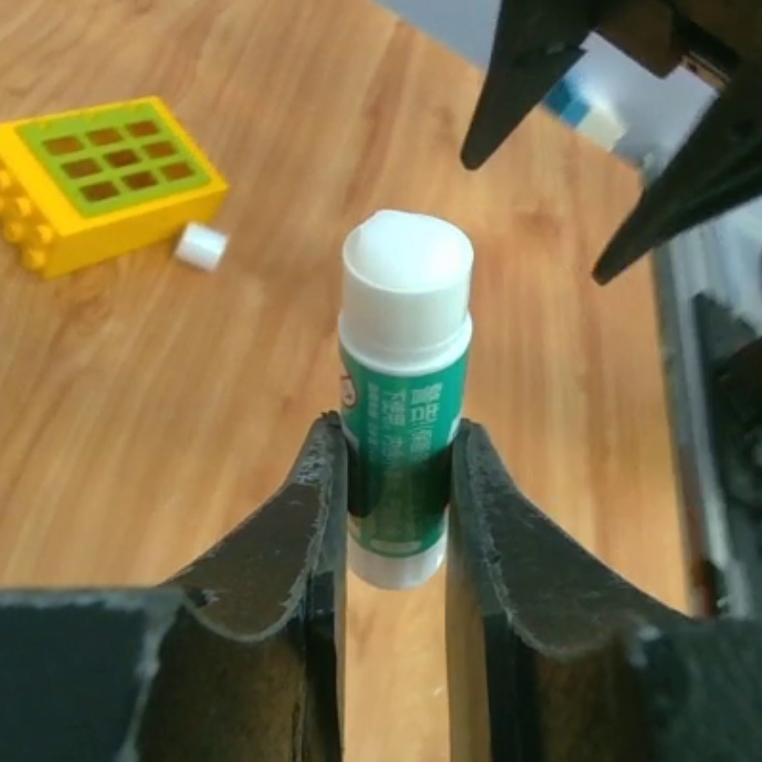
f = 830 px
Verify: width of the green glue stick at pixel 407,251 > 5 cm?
no

